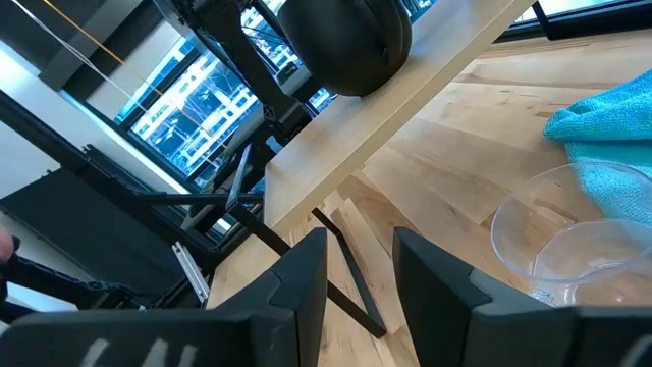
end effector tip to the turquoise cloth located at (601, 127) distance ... 25.7 cm.
